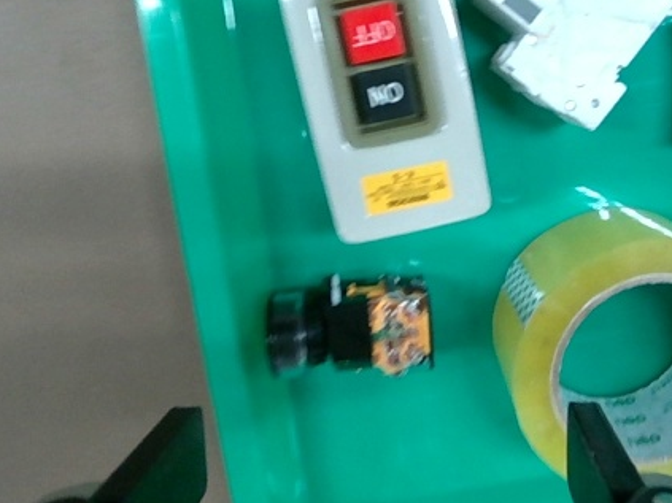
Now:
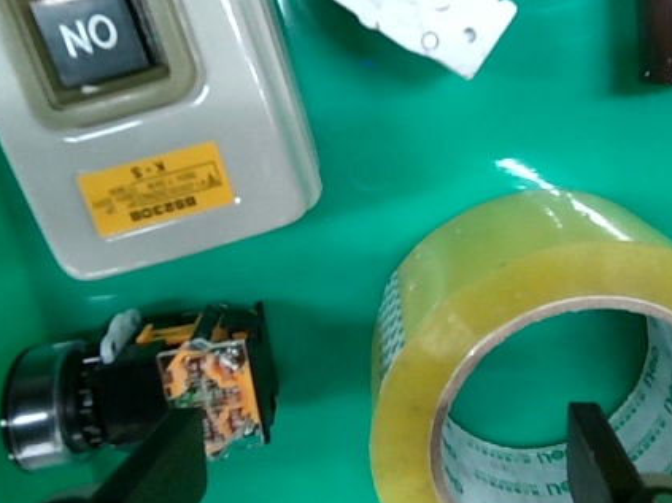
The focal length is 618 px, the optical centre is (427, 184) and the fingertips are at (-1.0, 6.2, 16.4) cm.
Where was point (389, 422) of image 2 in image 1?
[528, 351]
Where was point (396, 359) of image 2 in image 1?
[537, 308]
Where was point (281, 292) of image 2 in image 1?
[435, 269]
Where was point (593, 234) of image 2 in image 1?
[665, 234]
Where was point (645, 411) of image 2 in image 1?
out of view
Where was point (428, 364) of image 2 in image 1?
[556, 312]
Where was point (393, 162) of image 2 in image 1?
[522, 183]
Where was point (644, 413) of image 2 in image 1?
out of view
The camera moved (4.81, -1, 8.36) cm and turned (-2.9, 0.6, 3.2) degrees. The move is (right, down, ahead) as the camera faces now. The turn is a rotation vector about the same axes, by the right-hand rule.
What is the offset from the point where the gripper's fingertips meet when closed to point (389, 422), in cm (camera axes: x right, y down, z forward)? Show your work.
Same point in image 1: (528, 351)
Lens distortion: small
With the camera's turn undone = (528, 351) rotated by (2.9, -0.6, -3.2) degrees = (528, 312)
Disparity in x = 528 − 389 = 139 px
Pixels from centre = 528 − 427 = 101 px
Depth = (focal length × move right − pixels from centre × move ahead) / disparity = (618 × 4.81 − 101 × 8.36) / 139 = (2972.58 − 844.36) / 139 = 2128.22 / 139 = 15.3 cm
Right of the camera = (x − centre x) × depth / focal length = (389 − 427) × 15.3 / 618 = -0.9 cm
Down from the camera = (y − centre y) × depth / focal length = (422 − 184) × 15.3 / 618 = 5.9 cm
Offset = (right, down, depth) − fingertips = (-0.9, 5.9, 15.3) − (-1.0, 6.2, 16.4) = (0.1, -0.3, -1.1) cm
Would the fingertips close on that exact spot? yes
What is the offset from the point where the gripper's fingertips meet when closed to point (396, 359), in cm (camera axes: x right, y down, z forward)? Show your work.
Same point in image 1: (537, 308)
Lens distortion: small
With the camera's turn undone = (537, 308) rotated by (2.9, -0.6, -3.2) degrees = (535, 270)
Disparity in x = 535 − 396 = 139 px
Pixels from centre = 535 − 427 = 108 px
Depth = (focal length × move right − pixels from centre × move ahead) / disparity = (618 × 4.81 − 108 × 8.36) / 139 = (2972.58 − 902.88) / 139 = 2069.7 / 139 = 14.9 cm
Right of the camera = (x − centre x) × depth / focal length = (396 − 427) × 14.9 / 618 = -0.7 cm
Down from the camera = (y − centre y) × depth / focal length = (359 − 184) × 14.9 / 618 = 4.2 cm
Offset = (right, down, depth) − fingertips = (-0.7, 4.2, 14.9) − (-1.0, 6.2, 16.4) = (0.3, -2.0, -1.5) cm
Would the fingertips close on that exact spot? no
